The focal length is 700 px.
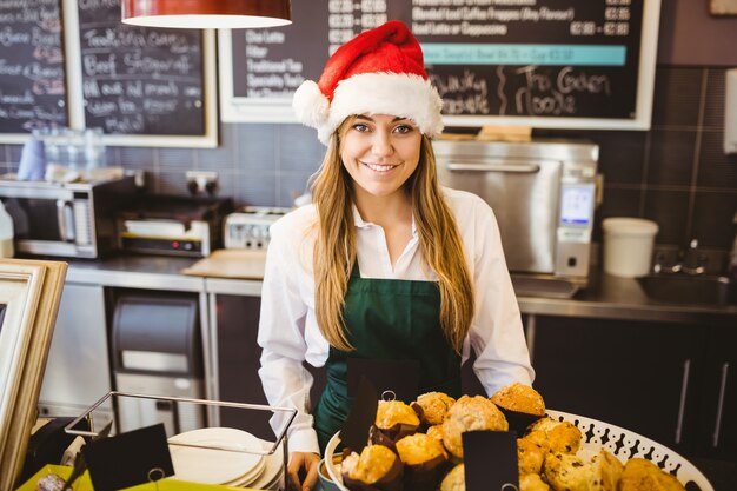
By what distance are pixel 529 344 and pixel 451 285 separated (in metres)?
1.21

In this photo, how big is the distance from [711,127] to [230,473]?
2.75 metres

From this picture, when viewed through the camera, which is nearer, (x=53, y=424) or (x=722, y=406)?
(x=53, y=424)

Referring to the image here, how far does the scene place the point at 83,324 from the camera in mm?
3074

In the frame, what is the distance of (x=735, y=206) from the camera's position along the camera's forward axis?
3.12 metres

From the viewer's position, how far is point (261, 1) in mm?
1109

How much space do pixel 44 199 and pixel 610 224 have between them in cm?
249

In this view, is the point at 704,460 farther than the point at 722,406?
No

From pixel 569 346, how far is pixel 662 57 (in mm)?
1353

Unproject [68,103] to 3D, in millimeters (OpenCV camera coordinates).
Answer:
(-1528, -726, 3588)

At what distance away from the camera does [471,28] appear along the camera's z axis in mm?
3119

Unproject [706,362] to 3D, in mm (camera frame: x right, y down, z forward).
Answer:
(1272, 438, 2645)

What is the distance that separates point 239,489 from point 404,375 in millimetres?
436

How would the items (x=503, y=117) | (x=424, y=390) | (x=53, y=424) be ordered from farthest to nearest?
(x=503, y=117), (x=424, y=390), (x=53, y=424)

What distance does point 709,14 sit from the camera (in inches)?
118

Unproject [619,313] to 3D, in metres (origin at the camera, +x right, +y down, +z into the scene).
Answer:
(0.95, 0.26, 2.65)

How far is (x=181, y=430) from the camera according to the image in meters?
3.12

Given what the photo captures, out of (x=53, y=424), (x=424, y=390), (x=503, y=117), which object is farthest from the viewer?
(x=503, y=117)

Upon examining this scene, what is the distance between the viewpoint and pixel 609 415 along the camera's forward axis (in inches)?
108

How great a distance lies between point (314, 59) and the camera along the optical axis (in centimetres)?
329

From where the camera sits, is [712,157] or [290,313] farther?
[712,157]

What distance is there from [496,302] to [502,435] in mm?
836

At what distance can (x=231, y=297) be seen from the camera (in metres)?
2.94
